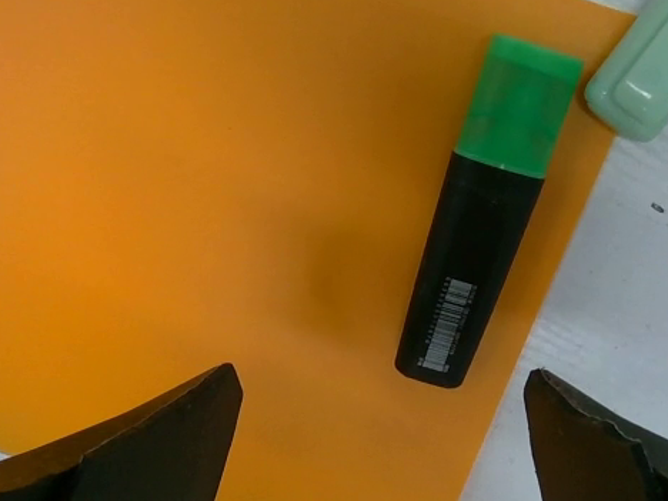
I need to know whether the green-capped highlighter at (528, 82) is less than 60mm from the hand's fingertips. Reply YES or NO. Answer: NO.
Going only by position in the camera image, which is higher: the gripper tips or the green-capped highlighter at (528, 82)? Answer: The green-capped highlighter at (528, 82).
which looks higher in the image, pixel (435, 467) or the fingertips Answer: The fingertips.
